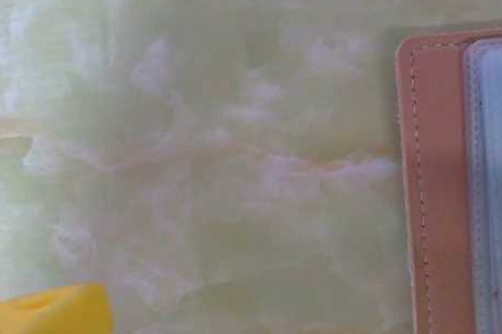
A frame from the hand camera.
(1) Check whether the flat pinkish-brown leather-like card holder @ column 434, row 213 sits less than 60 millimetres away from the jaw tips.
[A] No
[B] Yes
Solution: B
